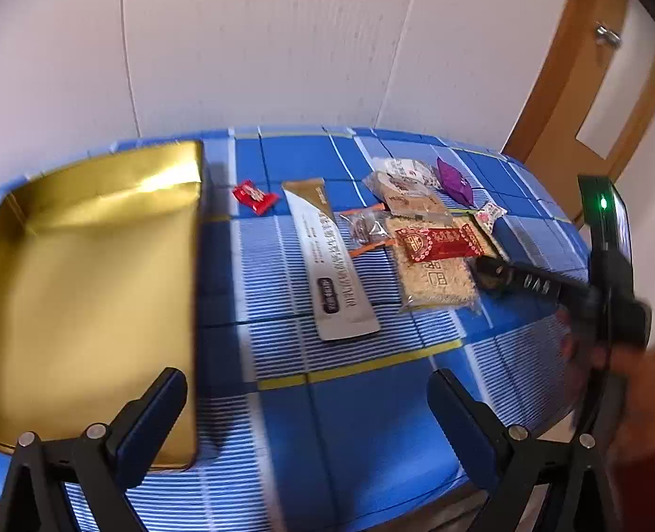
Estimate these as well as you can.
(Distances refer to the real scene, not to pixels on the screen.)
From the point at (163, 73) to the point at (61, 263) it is 11.1 in.
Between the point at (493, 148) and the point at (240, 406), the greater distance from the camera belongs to the point at (493, 148).
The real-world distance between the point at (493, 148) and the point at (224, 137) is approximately 23.3 in.
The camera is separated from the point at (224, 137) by 13.4 in.
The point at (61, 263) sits 7.4 in from the camera.
